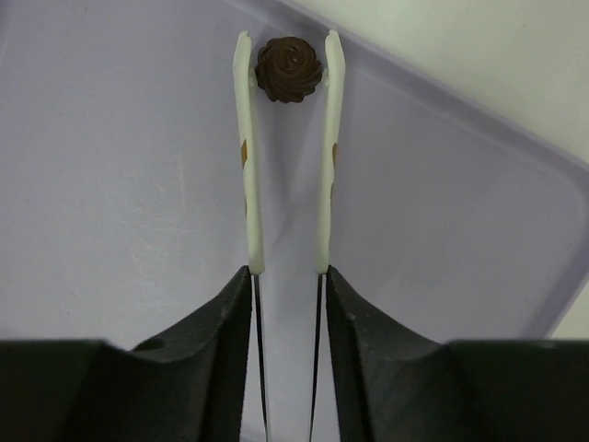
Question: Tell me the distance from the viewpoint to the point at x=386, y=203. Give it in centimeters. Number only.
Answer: 18.1

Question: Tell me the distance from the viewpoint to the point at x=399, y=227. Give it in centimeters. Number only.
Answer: 18.3

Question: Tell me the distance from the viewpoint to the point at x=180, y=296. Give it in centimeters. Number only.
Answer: 18.8

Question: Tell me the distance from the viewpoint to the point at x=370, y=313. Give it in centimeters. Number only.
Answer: 9.5

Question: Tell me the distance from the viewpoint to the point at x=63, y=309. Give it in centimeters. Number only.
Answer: 18.7

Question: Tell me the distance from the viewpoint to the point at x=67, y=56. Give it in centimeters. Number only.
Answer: 16.3

